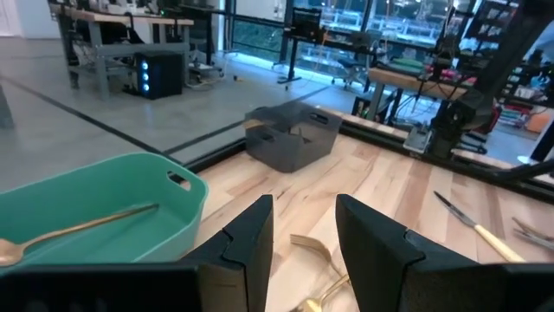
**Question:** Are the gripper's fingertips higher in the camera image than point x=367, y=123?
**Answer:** No.

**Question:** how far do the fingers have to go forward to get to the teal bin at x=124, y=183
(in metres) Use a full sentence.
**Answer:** Moving straight along its axis, the tool tip reaches the level of the teal bin at x=124, y=183 after 0.246 metres.

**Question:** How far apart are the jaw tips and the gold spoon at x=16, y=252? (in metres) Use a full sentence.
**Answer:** The gold spoon at x=16, y=252 is located 0.271 metres from the end effector's fingertips.

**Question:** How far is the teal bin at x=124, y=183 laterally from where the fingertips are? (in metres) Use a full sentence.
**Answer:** The lateral move that lines the hand up with the teal bin at x=124, y=183 is 0.222 metres to the left.

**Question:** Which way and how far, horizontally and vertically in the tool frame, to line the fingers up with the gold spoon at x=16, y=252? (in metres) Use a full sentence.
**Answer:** In the tool frame, pointing the fingers straight at the gold spoon at x=16, y=252 calls for a shift of 0.233 metres to the left and 0.099 metres down.

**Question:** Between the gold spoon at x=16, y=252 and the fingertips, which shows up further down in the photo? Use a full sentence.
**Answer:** In the photo, the gold spoon at x=16, y=252 appears further down.

